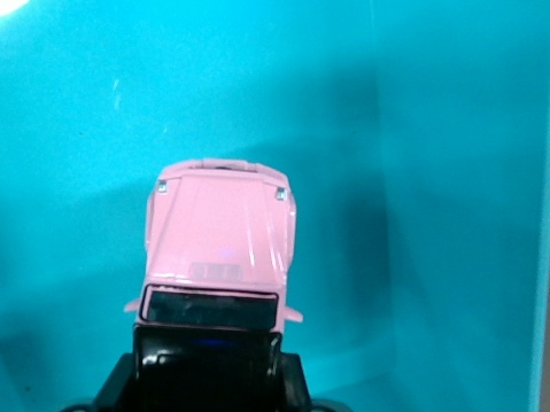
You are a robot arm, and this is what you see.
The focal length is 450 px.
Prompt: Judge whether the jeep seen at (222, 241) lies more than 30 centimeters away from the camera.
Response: no

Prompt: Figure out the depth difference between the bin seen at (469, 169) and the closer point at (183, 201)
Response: 2.4 centimeters, approximately.

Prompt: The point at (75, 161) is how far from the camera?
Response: The depth is 20.3 centimeters.

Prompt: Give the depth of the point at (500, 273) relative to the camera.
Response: Maybe 16.9 centimeters.

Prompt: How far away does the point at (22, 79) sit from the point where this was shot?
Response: The depth is 18.7 centimeters.

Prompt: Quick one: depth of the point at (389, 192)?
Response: 23.3 centimeters from the camera.

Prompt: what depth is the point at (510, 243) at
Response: Estimated at 16.0 centimeters.

